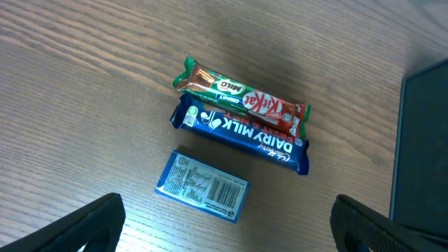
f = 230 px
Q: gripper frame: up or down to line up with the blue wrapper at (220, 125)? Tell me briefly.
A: You'd move down.
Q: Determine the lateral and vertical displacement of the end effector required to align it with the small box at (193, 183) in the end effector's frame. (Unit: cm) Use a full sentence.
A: It's 2.7 centimeters to the left and 5.8 centimeters down in the gripper's frame.
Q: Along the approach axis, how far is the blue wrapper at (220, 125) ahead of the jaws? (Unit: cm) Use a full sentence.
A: Ignoring sideways offset, the blue wrapper at (220, 125) is ahead of the fingertips along the gripper's axis by 12.5 centimeters.
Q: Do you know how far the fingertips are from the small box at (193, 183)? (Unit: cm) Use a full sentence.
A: Right now, the small box at (193, 183) is 10.6 centimeters from the gripper tips.
